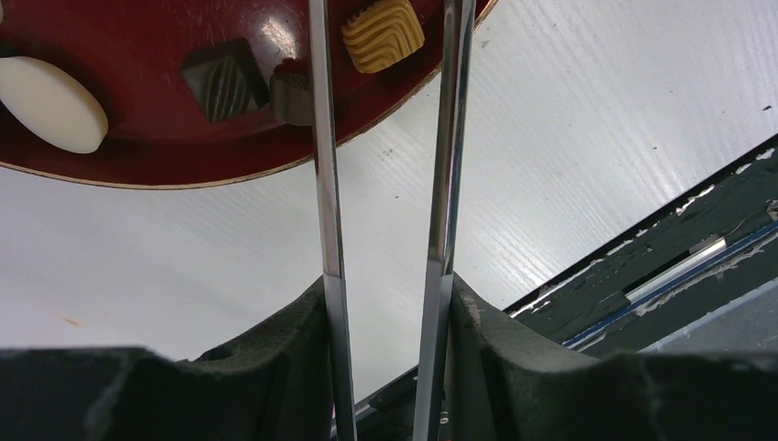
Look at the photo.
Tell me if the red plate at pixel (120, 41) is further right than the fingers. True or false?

false

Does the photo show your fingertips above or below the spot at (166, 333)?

In the photo, the fingertips are above the spot at (166, 333).

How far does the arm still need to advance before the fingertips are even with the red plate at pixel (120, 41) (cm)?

7.3 centimeters from the fingertips.

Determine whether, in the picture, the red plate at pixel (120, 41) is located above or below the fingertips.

In the picture, the red plate at pixel (120, 41) is above the fingertips.

